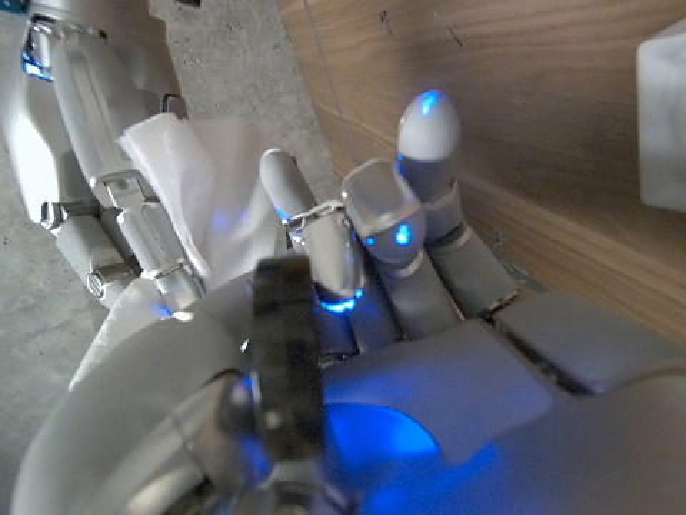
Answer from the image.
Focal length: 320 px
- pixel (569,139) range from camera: 0.20 m
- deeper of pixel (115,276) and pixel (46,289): pixel (46,289)
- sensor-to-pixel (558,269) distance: 0.26 m
